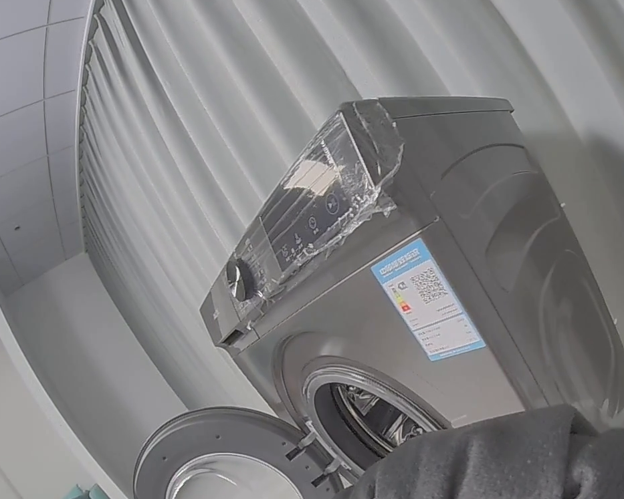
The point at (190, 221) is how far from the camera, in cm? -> Roughly 176.0 centimetres from the viewpoint.
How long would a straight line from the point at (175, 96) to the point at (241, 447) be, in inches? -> Somewhere around 54.3 inches.
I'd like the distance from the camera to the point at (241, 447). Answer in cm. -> I'd estimate 61.5 centimetres.
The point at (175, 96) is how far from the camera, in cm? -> The depth is 146.8 centimetres.
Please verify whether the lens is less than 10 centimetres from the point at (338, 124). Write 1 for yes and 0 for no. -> 0
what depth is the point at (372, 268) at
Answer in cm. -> It's about 32.0 centimetres away.
